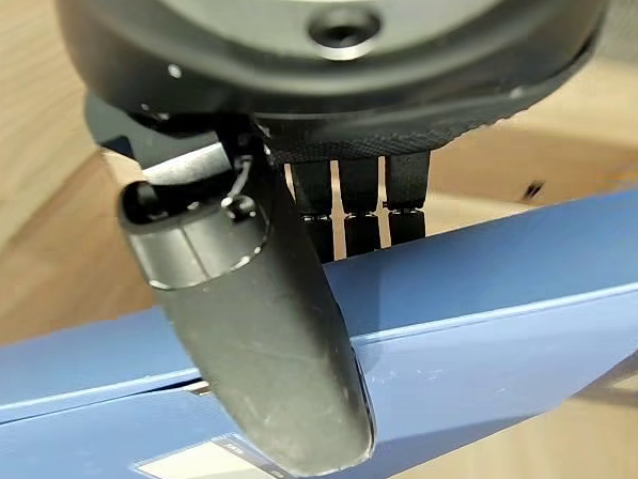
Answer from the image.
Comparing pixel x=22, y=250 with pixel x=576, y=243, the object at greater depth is pixel x=22, y=250.
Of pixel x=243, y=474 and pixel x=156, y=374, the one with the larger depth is pixel x=243, y=474.
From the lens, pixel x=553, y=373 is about 4.8in away.
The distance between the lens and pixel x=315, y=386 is 2.6in.
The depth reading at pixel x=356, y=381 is 3.0in.
